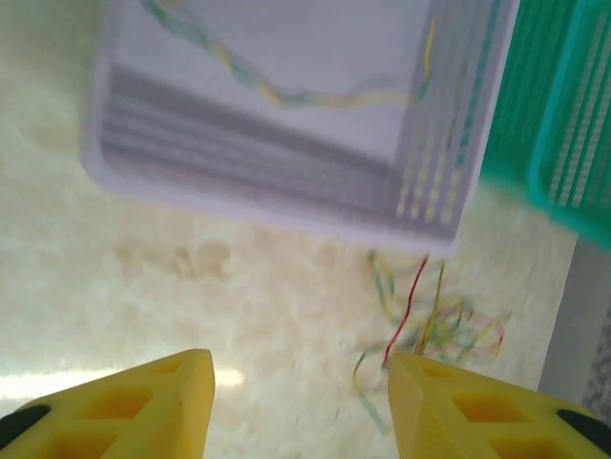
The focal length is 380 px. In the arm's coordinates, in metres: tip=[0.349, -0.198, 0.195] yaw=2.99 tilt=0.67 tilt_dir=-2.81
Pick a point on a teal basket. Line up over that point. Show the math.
Teal basket: pixel (539, 117)
Where the gripper would land: (141, 248)
Gap right in the picture ≈ 0.262 m
Gap up in the picture ≈ 0.090 m
Picture right, in the arm's axes = (cos(yaw), sin(yaw)) = (cos(2.99), sin(2.99)) = (-0.989, 0.151)
Picture up, in the arm's axes = (-sin(yaw), cos(yaw)) = (-0.151, -0.989)
Move = gap right · picture right + gap up · picture up = 0.262 · (-0.989, 0.151) + 0.090 · (-0.151, -0.989) = (-0.273, -0.049) m
New position = tip + move = (0.349, -0.198) + (-0.273, -0.049) = (0.076, -0.247) m
Distance to move = √((-0.273)² + (-0.049)²) = 0.277 m
Lined up already (within 0.02 m)? 0.277 ≥ 0.02, so no
